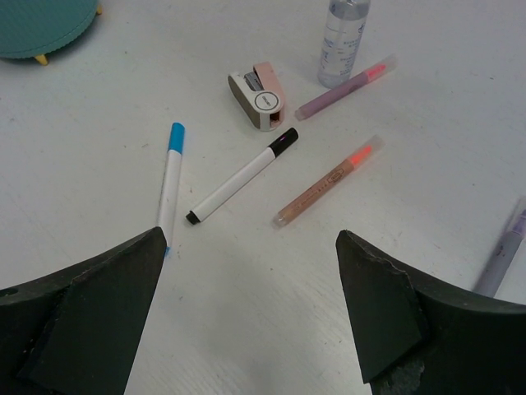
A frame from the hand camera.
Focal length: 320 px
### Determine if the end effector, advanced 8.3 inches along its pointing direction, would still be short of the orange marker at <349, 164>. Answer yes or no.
no

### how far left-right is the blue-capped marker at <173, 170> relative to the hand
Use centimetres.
Laterally, the blue-capped marker at <173, 170> lies away from the gripper tips by 7.4 centimetres left.

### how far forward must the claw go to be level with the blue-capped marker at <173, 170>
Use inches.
Along where the gripper points, the separation between its tips and the blue-capped marker at <173, 170> is 4.6 inches.

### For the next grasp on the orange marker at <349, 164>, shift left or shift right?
With respect to the fingers, the orange marker at <349, 164> is located on the right.

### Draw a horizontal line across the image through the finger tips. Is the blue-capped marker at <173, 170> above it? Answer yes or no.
Yes.

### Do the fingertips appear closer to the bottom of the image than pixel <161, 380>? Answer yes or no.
No.

